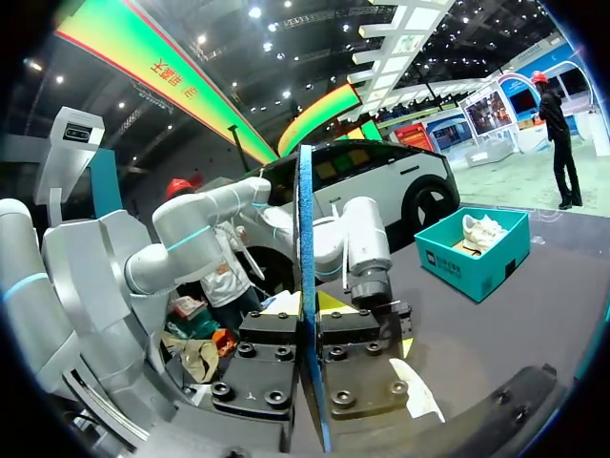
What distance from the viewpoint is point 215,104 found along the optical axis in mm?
4848

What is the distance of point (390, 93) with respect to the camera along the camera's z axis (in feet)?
19.96

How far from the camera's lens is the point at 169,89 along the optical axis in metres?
3.65

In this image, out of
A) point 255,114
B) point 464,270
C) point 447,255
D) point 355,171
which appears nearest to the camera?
point 464,270

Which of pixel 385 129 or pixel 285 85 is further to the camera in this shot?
pixel 385 129

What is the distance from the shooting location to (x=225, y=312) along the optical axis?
4.167 feet

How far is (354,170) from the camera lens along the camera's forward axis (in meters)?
2.74

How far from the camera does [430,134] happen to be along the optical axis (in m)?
5.94

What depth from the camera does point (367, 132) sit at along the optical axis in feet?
19.02

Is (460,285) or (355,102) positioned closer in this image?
(460,285)

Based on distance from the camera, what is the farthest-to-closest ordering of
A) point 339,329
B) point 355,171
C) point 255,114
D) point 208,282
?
point 255,114 > point 355,171 > point 208,282 > point 339,329

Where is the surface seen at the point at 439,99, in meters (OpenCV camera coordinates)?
(5.361, -4.917, 5.925)

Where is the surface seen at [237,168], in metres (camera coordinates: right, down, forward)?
(-2.235, -1.599, 5.915)

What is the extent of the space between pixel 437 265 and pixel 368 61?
705.8cm

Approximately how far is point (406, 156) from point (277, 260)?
2.41 m

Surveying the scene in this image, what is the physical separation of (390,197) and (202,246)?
104.55 inches

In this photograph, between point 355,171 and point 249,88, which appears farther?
point 249,88

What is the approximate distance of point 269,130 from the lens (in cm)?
637.1

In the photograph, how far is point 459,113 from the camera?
5522 millimetres

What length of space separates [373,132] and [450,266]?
6.32m

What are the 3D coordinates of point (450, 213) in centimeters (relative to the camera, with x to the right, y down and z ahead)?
(220.9, -9.8, 260.9)

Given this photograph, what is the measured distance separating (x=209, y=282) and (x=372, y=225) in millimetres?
1292

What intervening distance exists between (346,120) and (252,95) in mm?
3193
